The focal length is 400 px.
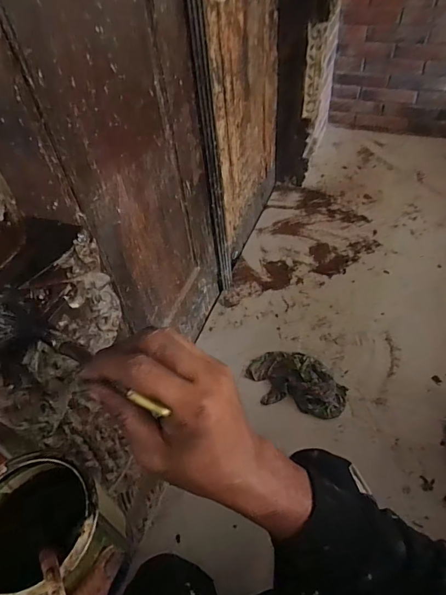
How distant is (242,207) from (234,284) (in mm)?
256

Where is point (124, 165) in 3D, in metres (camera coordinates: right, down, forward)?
(-0.166, -0.224, 0.671)

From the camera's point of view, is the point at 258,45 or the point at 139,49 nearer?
the point at 139,49

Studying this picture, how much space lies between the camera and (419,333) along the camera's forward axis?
117.5 centimetres

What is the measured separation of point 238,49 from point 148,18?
16.70 inches

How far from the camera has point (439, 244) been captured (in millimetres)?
1312

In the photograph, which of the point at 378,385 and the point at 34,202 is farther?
the point at 378,385

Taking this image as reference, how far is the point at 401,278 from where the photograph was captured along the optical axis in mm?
1217

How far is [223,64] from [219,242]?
0.443 metres

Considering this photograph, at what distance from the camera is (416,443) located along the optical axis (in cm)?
90.6

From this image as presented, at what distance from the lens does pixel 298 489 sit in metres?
0.303

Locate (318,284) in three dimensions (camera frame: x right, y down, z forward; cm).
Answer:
(29.9, -4.2, 125.0)

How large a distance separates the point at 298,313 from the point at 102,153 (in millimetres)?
757

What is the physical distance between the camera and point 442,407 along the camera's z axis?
94.4cm

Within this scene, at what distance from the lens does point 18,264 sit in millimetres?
362

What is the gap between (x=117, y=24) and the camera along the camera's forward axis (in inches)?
22.97

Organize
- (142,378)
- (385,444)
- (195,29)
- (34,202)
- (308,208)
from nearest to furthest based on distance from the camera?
(142,378), (34,202), (195,29), (385,444), (308,208)

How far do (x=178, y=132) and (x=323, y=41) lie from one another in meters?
0.765

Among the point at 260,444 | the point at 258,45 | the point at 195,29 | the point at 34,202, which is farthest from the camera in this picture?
the point at 258,45

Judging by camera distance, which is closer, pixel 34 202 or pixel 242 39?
pixel 34 202

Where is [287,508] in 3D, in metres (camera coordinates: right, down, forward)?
(0.047, 0.152, 0.287)

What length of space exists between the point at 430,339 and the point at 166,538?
0.877m

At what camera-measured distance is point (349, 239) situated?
4.530 feet
